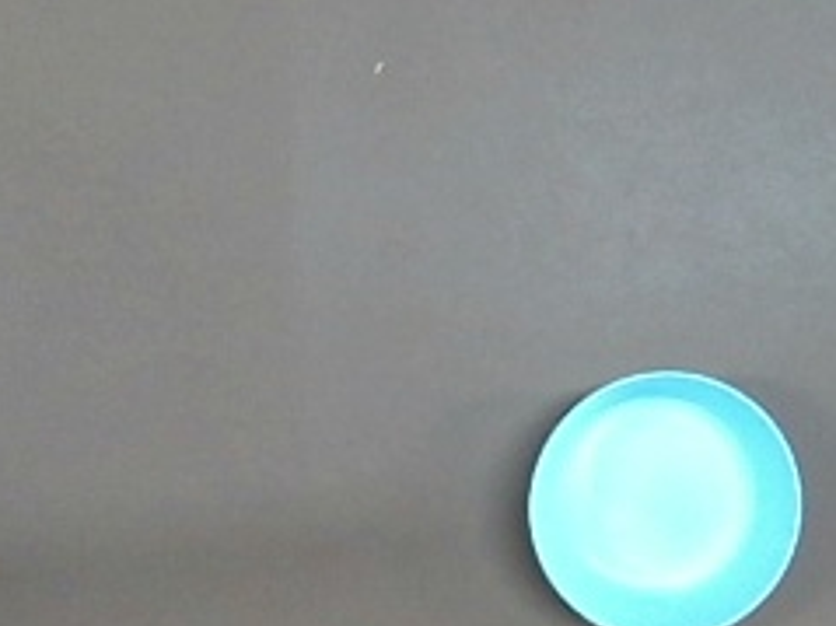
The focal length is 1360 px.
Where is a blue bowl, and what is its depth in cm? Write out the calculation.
Position in the image: (669, 498)
Endpoints: (529, 507), (799, 507)
Apparent size = 799 - 529 = 270 px
Physical size ≈ 12.2 cm
Distance from the camera = focal length * physical size / apparent size = 1360 * 12.2 / 270 = 61.5 cm
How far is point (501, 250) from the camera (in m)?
0.628
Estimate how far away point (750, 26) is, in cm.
61.3
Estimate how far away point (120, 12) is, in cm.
61.8
